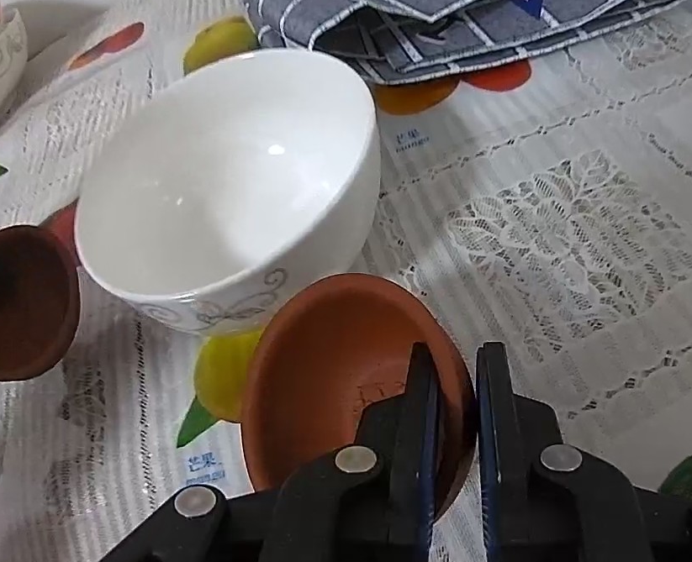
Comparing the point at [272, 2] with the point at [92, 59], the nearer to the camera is the point at [272, 2].
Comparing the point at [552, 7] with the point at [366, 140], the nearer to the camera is the point at [366, 140].
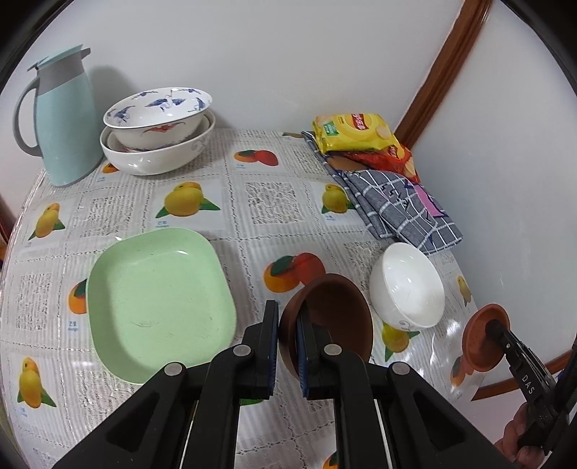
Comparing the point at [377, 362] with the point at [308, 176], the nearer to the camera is the point at [377, 362].
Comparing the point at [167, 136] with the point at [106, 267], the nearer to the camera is the point at [106, 267].
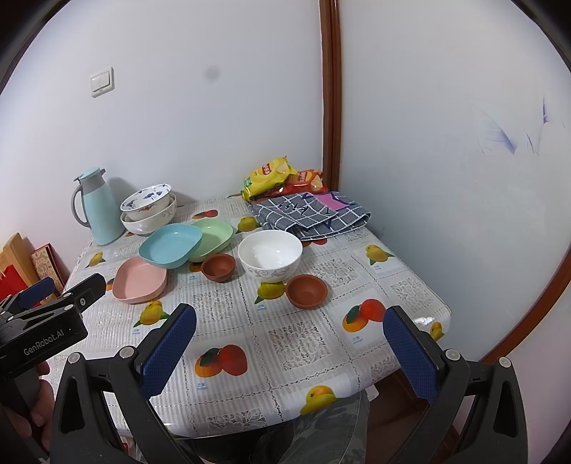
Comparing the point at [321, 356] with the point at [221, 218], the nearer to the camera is the point at [321, 356].
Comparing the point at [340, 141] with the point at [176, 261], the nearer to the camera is the point at [176, 261].
